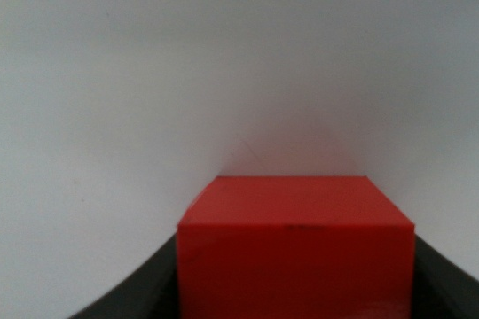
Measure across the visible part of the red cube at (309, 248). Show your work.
Real span ≈ 4.9 cm
Opposite edges: (177, 248), (413, 248)
Apparent span = 413 - 177 = 236 px
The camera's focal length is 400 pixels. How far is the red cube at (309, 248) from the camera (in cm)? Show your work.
Distance = focal length * real span / apparent span = 400 * 4.9 / 236 = 8.3 cm
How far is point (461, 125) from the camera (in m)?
0.129
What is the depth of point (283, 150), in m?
0.124
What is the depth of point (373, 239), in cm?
8.4
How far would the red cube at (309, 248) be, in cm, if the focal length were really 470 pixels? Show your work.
Distance = focal length * real span / apparent span = 470 * 4.9 / 236 = 9.8 cm
